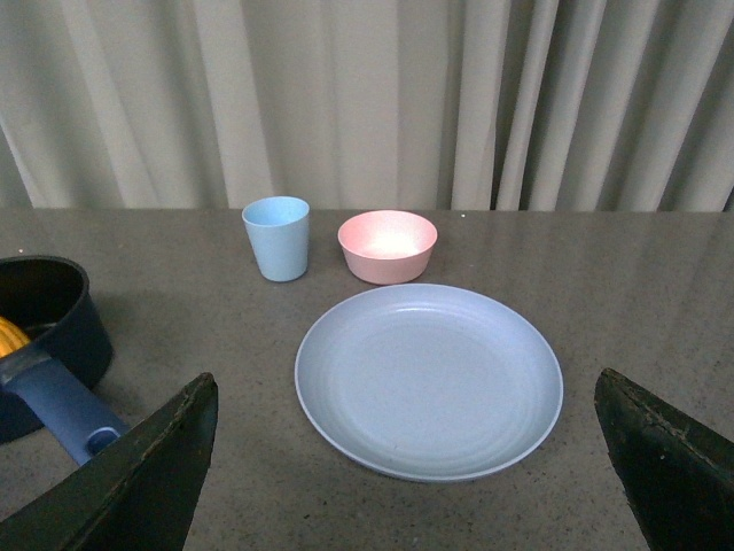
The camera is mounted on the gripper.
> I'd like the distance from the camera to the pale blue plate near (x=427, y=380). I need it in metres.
0.406 m.
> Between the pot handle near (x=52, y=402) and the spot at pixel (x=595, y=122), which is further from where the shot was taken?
The spot at pixel (x=595, y=122).
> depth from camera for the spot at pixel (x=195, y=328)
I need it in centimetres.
48.1 cm.
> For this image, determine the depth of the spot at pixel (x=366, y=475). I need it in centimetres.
33.6 cm.
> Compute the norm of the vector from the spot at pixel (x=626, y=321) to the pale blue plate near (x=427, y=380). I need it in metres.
0.238 m.
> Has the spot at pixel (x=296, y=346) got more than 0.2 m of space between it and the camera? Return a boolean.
True
